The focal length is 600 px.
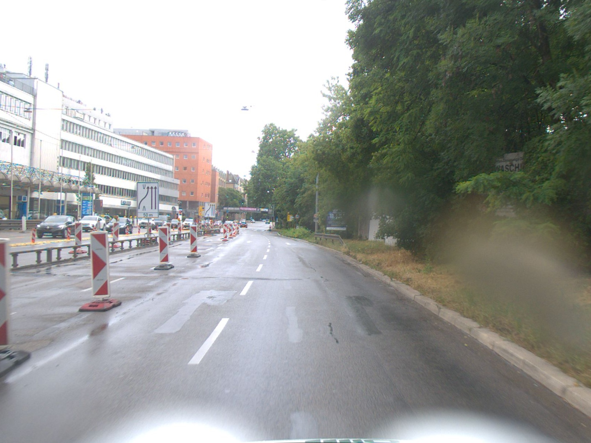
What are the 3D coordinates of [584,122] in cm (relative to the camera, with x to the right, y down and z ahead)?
(481, -156, 971)

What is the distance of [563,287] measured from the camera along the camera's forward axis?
9618 mm

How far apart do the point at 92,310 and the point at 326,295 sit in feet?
15.1

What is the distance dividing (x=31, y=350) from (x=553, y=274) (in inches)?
370

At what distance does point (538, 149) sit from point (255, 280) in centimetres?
755

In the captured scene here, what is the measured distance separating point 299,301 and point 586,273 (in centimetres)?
577

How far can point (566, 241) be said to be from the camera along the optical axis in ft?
40.4

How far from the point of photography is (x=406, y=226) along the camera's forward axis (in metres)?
19.0

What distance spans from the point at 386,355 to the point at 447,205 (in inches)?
487

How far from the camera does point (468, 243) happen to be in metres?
17.5

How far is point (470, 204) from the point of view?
55.8 feet

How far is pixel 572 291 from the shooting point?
9.97 metres

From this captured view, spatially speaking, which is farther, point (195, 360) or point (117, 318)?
point (117, 318)

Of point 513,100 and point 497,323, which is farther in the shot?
point 513,100

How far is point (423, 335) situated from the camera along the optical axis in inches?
323

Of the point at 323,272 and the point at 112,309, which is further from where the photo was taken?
the point at 323,272

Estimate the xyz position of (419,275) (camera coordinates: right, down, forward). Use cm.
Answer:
(317, 132, 1514)

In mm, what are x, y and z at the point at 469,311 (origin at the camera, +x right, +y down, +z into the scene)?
(2736, 1343, 9272)

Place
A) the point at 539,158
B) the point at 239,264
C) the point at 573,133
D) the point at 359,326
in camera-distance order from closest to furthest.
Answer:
the point at 359,326 → the point at 573,133 → the point at 539,158 → the point at 239,264

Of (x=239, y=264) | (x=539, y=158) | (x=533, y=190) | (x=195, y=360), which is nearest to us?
(x=195, y=360)

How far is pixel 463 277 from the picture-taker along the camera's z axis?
44.1 feet

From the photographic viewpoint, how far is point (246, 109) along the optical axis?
42157mm

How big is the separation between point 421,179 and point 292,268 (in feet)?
16.8
